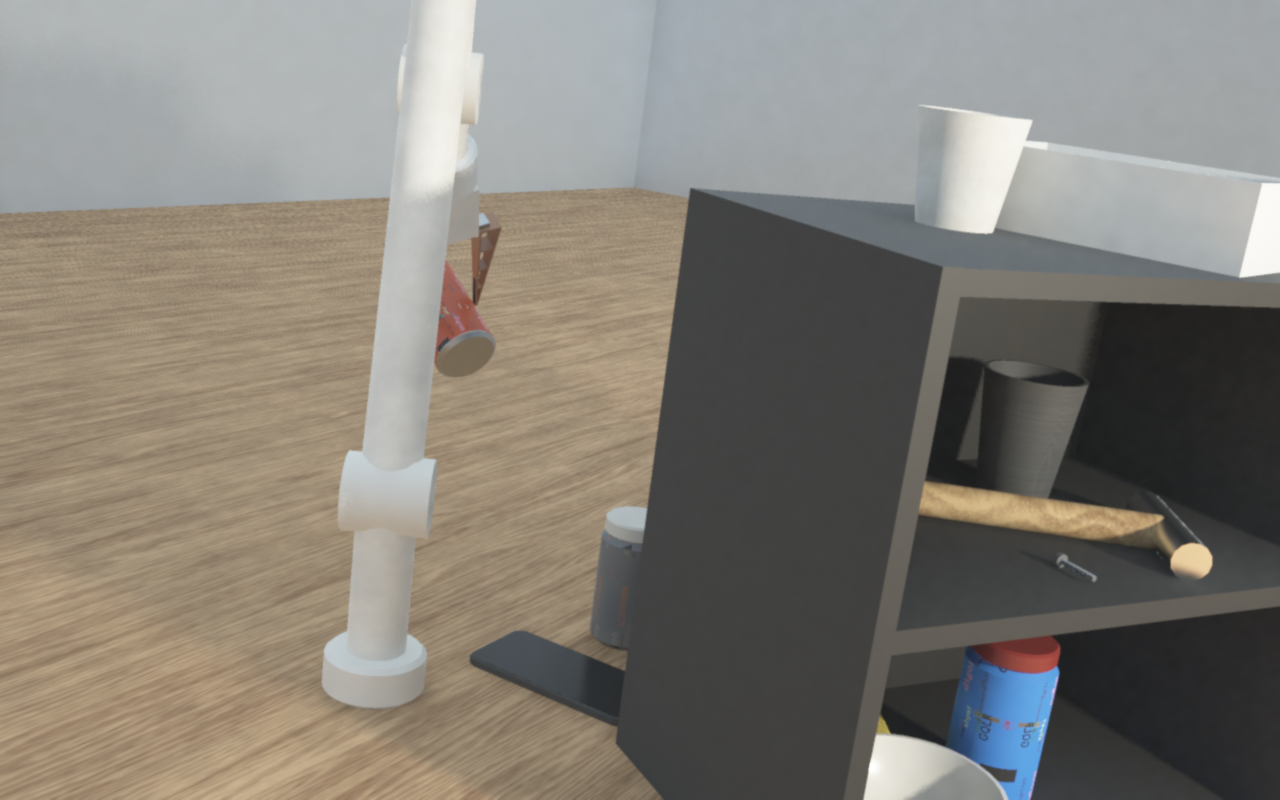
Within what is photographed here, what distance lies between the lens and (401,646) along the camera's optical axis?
103.8cm

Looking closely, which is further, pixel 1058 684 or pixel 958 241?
pixel 1058 684

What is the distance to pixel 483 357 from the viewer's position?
135.6 cm

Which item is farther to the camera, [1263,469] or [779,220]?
[1263,469]

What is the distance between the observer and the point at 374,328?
2.251m

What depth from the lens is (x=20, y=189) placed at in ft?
9.416

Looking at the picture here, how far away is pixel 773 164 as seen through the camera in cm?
467.9

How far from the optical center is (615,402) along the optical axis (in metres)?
1.985

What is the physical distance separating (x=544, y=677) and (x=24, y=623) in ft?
1.414

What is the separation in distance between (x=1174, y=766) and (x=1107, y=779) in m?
0.075

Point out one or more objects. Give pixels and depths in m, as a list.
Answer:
- cup (965, 166): 0.848 m
- phone (555, 673): 1.102 m

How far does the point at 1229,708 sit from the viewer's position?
102.3 centimetres

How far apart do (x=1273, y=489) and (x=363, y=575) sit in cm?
69.0

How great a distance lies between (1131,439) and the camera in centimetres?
110.5

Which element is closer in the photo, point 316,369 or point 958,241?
point 958,241

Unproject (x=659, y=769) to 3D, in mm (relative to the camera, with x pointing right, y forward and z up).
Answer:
(14, 958, -269)

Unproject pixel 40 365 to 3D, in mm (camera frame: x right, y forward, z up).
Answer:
(-817, 1797, 47)

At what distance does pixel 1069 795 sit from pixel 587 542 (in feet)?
1.922
